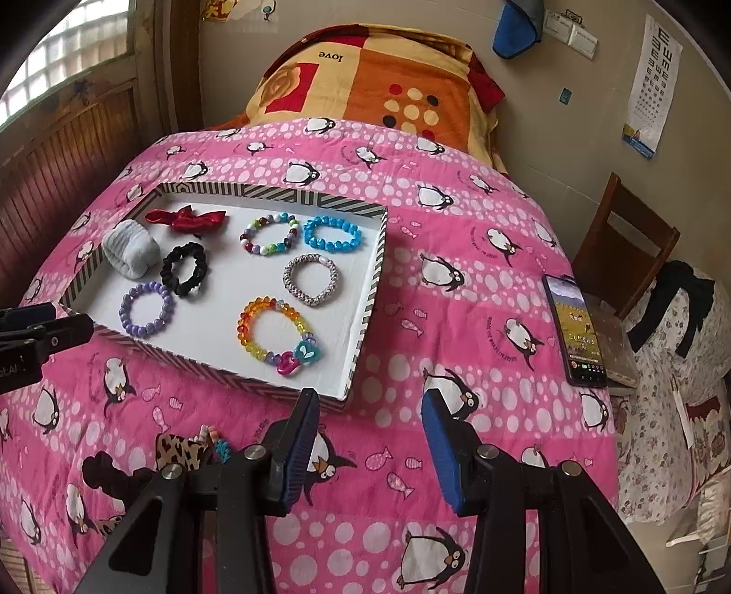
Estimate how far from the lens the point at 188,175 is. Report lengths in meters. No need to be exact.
0.38 m or so.

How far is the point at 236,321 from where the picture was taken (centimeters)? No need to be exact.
Roughly 24 cm.

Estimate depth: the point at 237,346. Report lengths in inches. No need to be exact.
Around 9 in.

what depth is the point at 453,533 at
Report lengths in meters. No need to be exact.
The point at 453,533 sits about 0.15 m away.

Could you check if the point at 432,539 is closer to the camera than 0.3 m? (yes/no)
Yes.

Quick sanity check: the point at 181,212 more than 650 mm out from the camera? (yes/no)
No.

